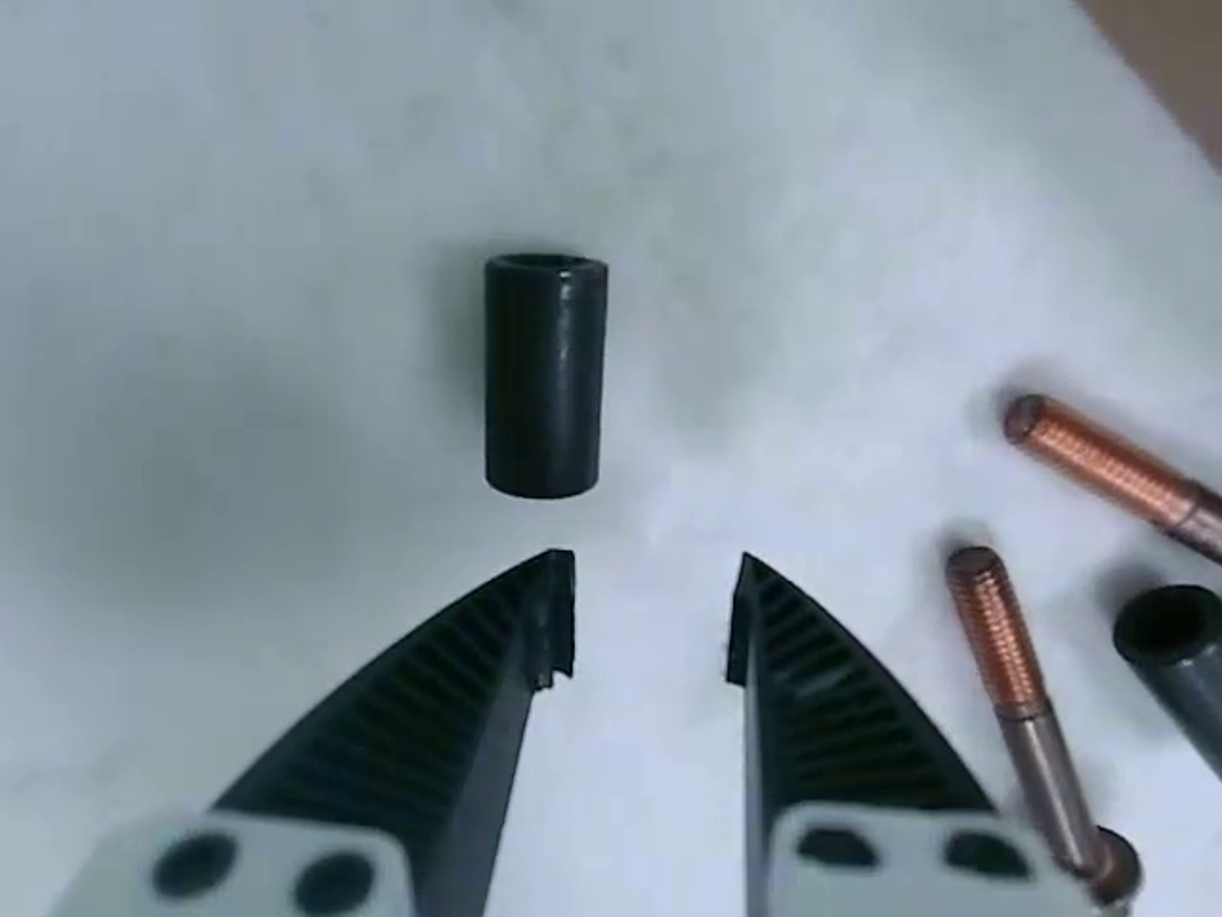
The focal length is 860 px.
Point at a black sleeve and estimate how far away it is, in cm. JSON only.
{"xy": [545, 373], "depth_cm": 12.0}
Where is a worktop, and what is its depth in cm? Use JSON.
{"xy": [212, 172], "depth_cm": 12.7}
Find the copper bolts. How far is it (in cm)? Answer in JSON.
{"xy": [1003, 640], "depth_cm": 14.3}
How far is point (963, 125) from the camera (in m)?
0.125
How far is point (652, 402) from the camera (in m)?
0.138
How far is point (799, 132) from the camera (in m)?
0.125
